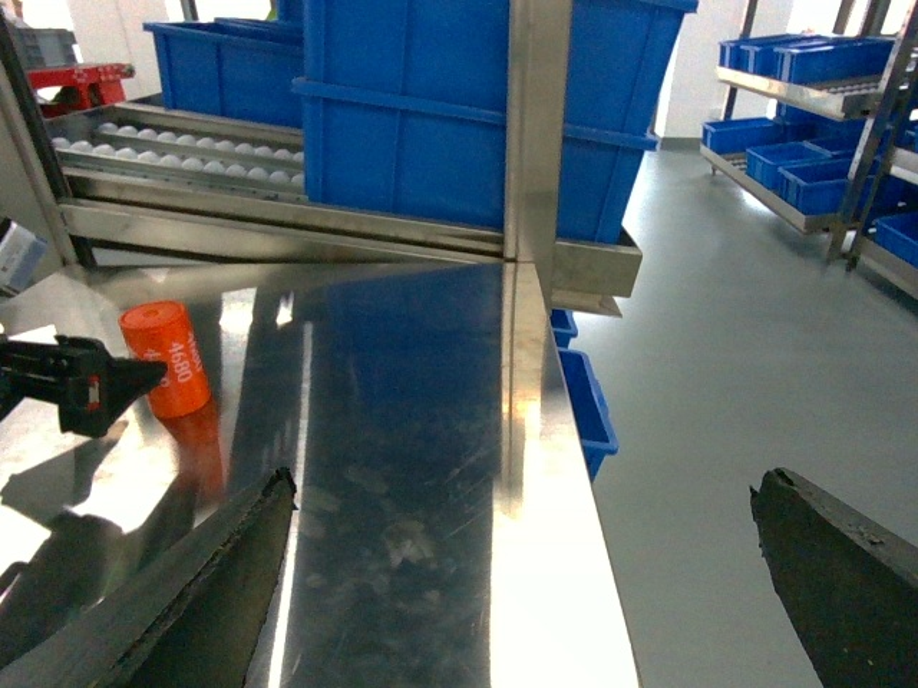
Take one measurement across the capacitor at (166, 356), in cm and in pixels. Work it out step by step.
Physical size ≈ 9.4 cm
Edge pixels: (148, 303), (186, 416)
Size in the image = √((186 - 148)² + (416 - 303)²) = 119 px
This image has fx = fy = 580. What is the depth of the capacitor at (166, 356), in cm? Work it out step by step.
Distance = focal length · physical size / size in the image = 580 · 9.4 / 119 = 45.8 cm
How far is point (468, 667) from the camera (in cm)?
28.4
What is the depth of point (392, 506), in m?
0.378
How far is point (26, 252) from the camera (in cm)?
39.5
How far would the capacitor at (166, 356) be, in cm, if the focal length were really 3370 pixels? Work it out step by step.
Distance = focal length · physical size / size in the image = 3370 · 9.4 / 119 = 266.2 cm
